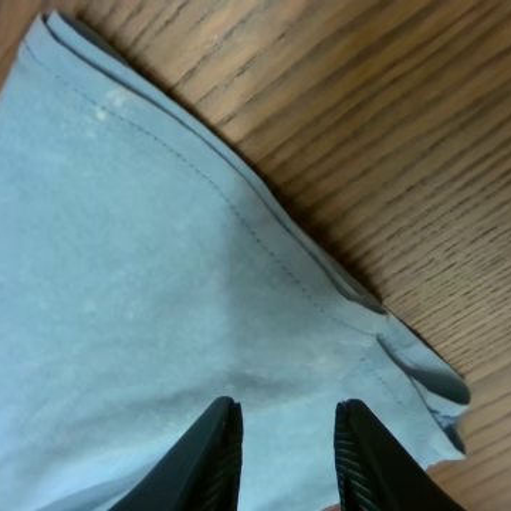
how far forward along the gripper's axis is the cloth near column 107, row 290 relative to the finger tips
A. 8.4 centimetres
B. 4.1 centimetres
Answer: A.
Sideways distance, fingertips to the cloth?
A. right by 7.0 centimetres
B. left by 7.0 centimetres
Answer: B.
